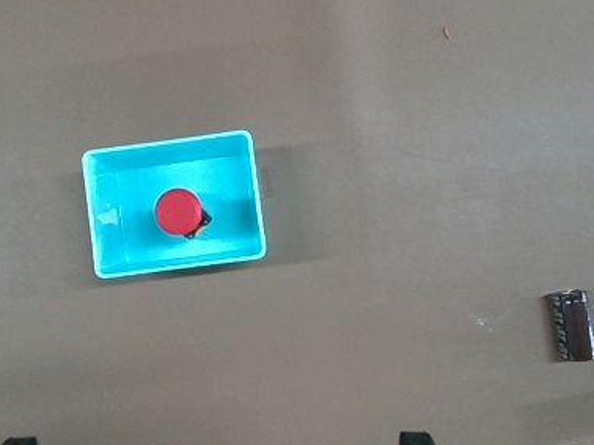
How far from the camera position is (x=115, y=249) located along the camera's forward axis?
544 millimetres

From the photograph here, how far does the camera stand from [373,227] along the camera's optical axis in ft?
1.899

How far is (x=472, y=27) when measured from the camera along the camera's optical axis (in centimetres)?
58.9

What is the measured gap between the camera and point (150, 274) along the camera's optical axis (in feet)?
1.869

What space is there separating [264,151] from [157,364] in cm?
22.4

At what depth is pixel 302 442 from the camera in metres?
0.567

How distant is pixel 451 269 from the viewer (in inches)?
22.82

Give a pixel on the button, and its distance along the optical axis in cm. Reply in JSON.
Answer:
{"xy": [175, 213], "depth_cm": 49.5}

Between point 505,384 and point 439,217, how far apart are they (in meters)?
0.166

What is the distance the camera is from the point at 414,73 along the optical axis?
0.586 m

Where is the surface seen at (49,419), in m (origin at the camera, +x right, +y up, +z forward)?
(-0.233, -0.185, 0.559)

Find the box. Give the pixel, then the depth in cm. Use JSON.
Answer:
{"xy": [233, 222], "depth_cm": 57.5}

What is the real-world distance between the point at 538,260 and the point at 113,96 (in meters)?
0.431

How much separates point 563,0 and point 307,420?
0.466 metres

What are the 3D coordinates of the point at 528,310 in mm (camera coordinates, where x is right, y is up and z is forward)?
(215, -82, 580)

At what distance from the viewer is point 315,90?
582mm
